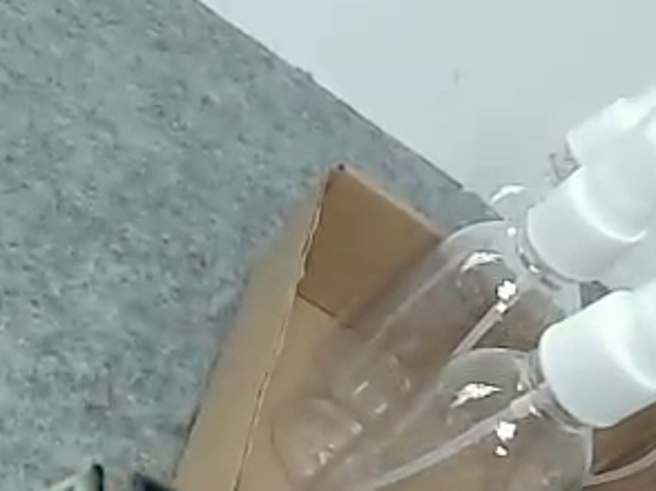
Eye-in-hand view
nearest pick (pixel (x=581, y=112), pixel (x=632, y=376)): pixel (x=632, y=376)
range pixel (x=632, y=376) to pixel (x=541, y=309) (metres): 0.047
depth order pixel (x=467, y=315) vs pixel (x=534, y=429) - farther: pixel (x=467, y=315)
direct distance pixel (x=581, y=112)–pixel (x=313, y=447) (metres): 0.246
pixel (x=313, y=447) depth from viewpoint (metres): 0.284
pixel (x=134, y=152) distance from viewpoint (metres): 0.338
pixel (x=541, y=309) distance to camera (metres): 0.246
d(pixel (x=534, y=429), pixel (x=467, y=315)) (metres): 0.048
